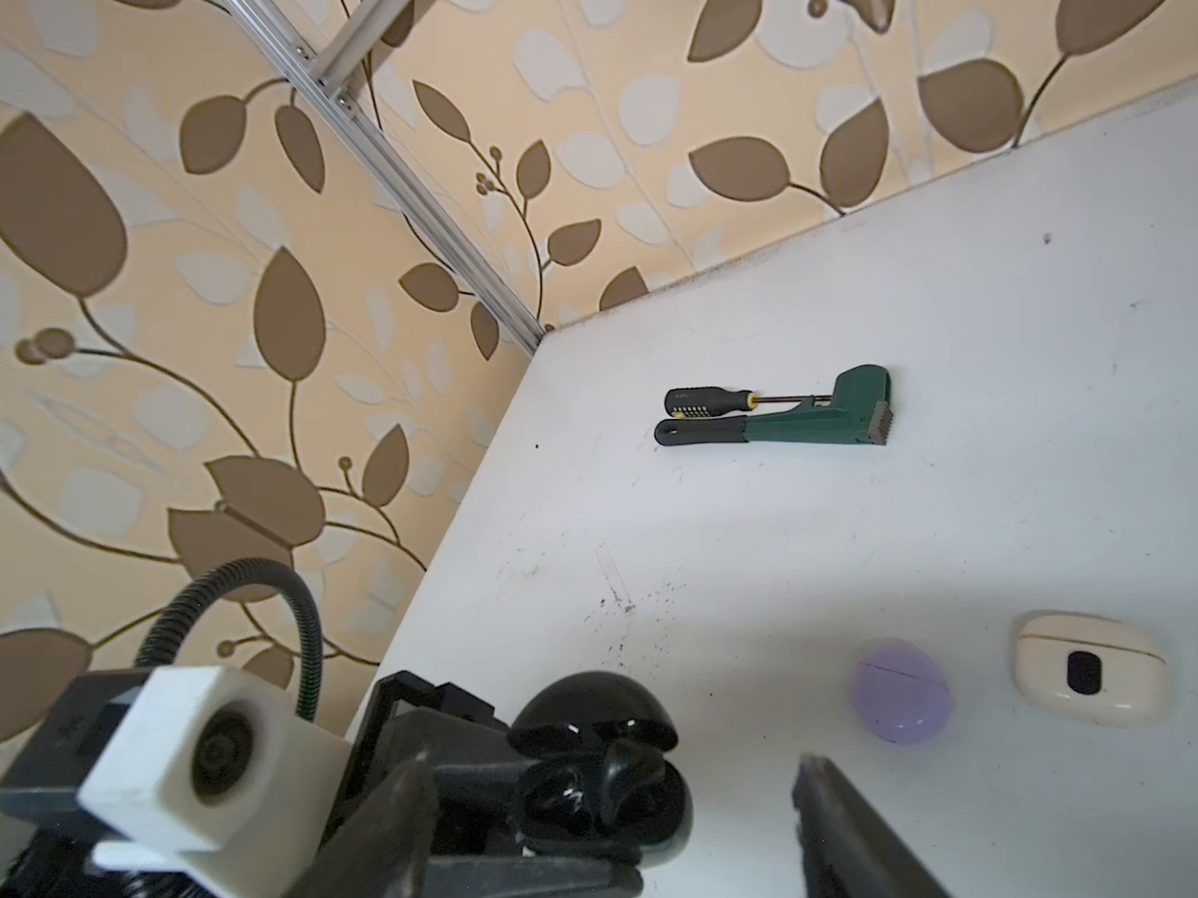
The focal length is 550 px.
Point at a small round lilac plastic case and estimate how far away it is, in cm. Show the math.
Position in the image: (901, 701)
Opposite edges: (866, 725), (932, 659)
Apparent size = sqrt((932 - 866)^2 + (725 - 659)^2) = 93 px
Actual size: about 5.1 cm
Distance from the camera = focal length * actual size / apparent size = 550 * 5.1 / 93 = 30.2 cm
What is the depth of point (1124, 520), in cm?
29.2
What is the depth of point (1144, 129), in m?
0.429
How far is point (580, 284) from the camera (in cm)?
83.5
